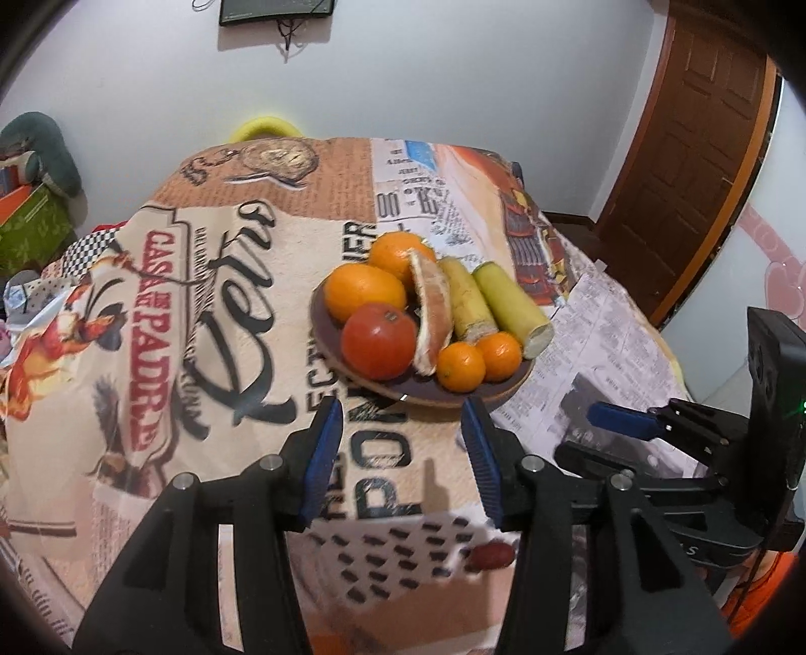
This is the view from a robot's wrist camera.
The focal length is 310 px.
pos of the peeled citrus segment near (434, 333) relative to cam, x right, y down, z forward, in meters
Answer:
(0.022, 0.006, 0.219)
